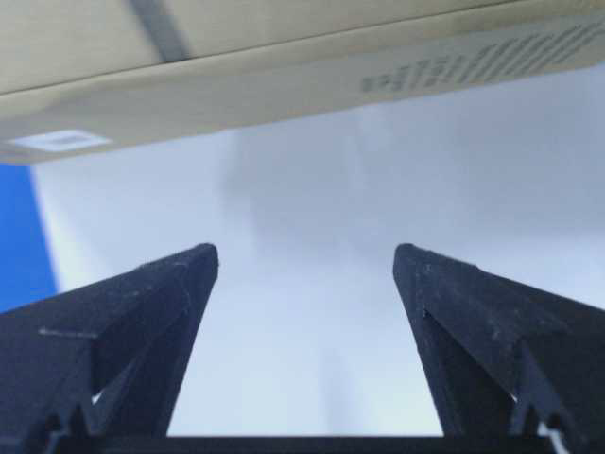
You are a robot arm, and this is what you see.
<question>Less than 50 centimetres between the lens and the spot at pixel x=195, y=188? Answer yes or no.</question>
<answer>yes</answer>
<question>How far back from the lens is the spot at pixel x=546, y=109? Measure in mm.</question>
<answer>258 millimetres, roughly.</answer>
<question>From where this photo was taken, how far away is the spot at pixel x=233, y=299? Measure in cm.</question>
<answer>27.1 centimetres from the camera.</answer>
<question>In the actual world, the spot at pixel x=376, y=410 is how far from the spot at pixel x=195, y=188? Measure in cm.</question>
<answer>roughly 12.5 centimetres</answer>
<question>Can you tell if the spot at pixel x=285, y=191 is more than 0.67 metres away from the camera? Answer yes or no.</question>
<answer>no</answer>
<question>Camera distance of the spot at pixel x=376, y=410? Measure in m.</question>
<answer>0.268 metres, roughly.</answer>
